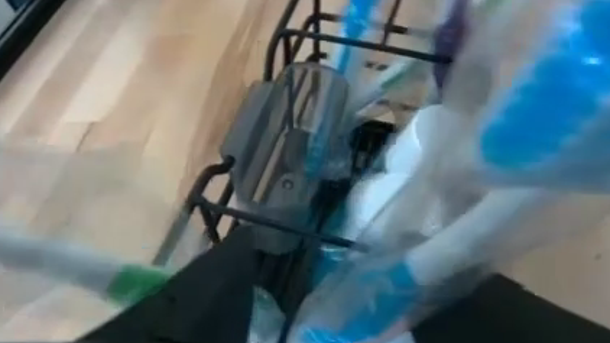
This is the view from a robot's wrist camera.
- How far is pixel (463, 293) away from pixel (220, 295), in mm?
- 39 millimetres.
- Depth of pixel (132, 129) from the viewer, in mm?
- 327 millimetres.
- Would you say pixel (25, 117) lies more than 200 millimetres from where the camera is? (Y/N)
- Y.
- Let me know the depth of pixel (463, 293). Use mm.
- 78 millimetres.
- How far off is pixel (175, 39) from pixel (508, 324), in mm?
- 376 millimetres.
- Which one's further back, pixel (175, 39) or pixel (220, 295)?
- Pixel (175, 39).
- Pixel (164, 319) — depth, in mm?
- 64 millimetres.
